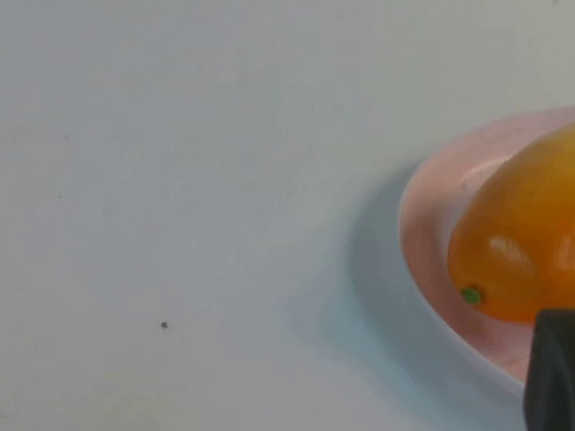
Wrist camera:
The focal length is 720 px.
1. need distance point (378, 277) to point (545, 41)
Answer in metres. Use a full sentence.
The distance of point (378, 277) from point (545, 41) is about 0.234 m.
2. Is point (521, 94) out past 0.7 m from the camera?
Nope
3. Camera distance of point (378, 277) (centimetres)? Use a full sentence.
Point (378, 277) appears at a camera distance of 30.2 cm.
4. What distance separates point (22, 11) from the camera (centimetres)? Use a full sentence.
From the lens, point (22, 11) is about 52.9 cm away.
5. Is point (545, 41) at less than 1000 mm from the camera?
Yep
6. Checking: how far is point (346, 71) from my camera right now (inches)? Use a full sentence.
Along the camera's viewing axis, point (346, 71) is 17.2 in out.
